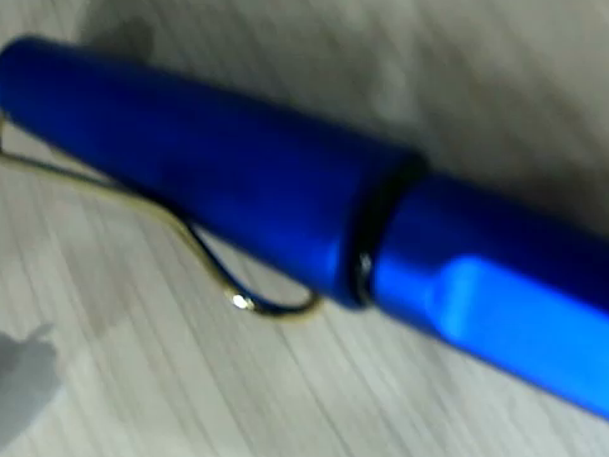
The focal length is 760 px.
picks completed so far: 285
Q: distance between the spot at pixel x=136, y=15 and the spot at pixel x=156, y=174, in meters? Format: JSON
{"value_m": 0.031}
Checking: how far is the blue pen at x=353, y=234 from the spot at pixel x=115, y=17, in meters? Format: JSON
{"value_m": 0.054}
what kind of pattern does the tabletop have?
It has a pale, wood-grain-like pattern of fine streaks.
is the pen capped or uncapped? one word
Capped
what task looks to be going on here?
Close-up view of a pen
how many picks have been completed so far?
285 picks have been completed so far.
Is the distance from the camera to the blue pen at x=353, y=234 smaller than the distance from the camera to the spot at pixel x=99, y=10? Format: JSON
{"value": true}
